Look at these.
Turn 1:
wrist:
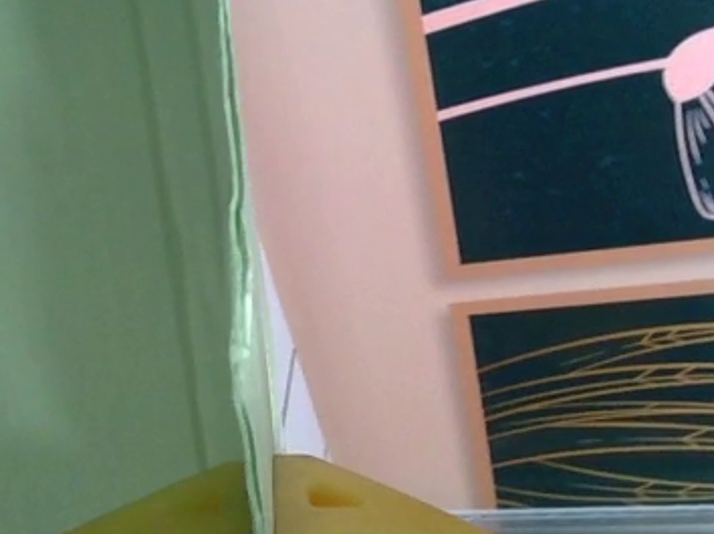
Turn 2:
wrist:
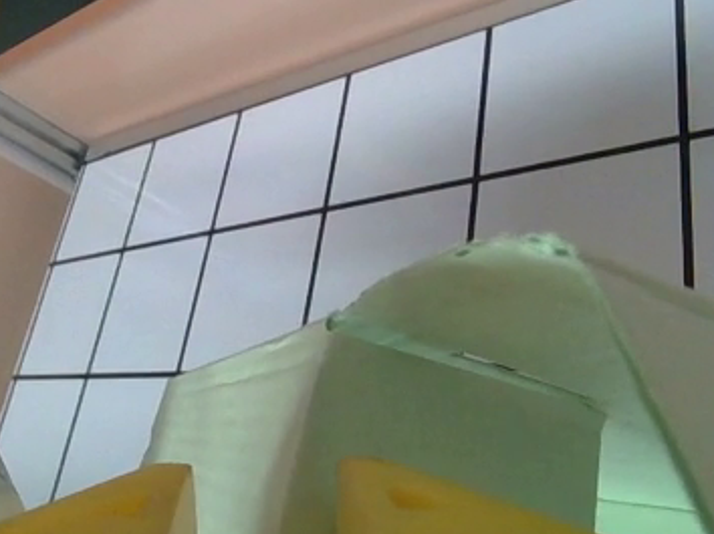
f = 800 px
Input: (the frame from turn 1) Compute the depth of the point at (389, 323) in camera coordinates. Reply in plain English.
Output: The point at (389, 323) appears at a camera distance of 551mm.
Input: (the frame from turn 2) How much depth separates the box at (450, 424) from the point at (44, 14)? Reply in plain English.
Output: The distance from the camera to the point at (44, 14) exceeds that to the box at (450, 424) by 451mm.
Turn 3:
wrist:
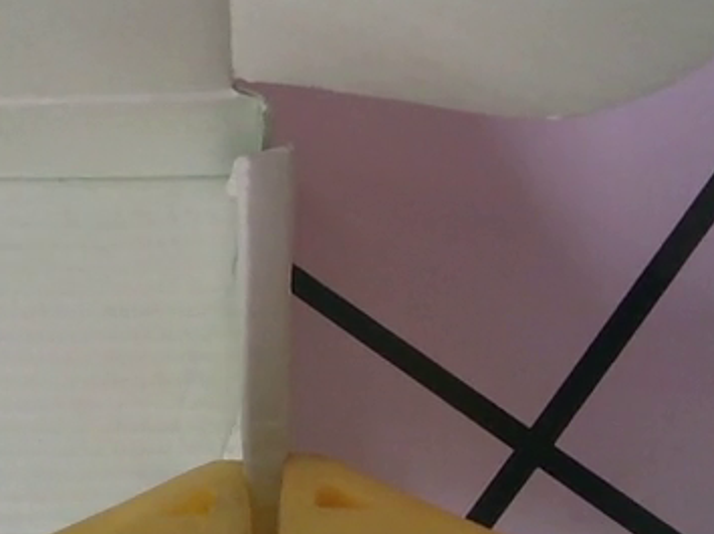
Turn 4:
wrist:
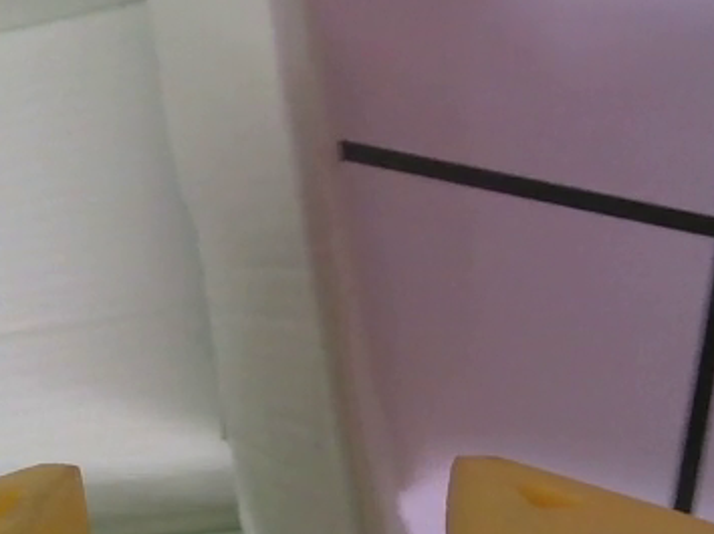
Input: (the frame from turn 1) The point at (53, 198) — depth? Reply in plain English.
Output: In camera coordinates, the point at (53, 198) has a depth of 95mm.
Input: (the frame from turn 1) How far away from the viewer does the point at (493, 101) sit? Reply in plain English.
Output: The distance from the camera to the point at (493, 101) is 450mm.
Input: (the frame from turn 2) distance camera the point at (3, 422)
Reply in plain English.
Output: By my estimate, the point at (3, 422) is 605mm from the camera.
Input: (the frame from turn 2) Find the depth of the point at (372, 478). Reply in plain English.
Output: The estimated depth of the point at (372, 478) from the camera is 86mm.
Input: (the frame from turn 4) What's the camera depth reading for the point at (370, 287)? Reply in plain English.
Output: Relative to the camera, the point at (370, 287) sits at a depth of 154mm.
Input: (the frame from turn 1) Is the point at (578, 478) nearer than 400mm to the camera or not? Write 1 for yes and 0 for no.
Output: 0
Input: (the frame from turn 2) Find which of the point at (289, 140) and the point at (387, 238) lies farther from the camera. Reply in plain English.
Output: Looking at the point at (289, 140) and the point at (387, 238), the one further back is the point at (289, 140).
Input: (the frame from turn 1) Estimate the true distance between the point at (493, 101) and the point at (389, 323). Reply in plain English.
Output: The point at (493, 101) and the point at (389, 323) are 173mm apart.
